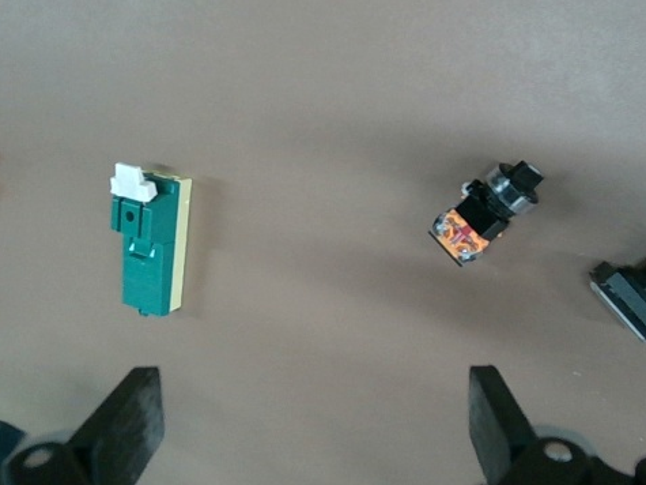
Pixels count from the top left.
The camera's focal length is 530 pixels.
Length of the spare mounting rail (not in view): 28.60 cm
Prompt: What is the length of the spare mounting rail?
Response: 28.60 cm

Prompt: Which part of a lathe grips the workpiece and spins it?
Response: The chuck grips the workpiece and spins it.

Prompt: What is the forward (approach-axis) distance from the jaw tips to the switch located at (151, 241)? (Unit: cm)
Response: 27.0 cm

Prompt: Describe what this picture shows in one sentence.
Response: Two dark gripper fingers reach in from the bottom over a plain beige-grey surface holding a green and cream block-like part with a white tab, a black, silver and orange component, and a dark object cut off at the right edge.

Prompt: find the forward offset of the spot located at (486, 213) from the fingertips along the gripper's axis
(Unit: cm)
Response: 17.8 cm

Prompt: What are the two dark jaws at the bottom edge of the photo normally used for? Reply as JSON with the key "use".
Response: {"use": "gripping and picking up objects"}

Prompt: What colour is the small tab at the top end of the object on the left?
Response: White

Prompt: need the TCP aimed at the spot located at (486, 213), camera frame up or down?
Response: up

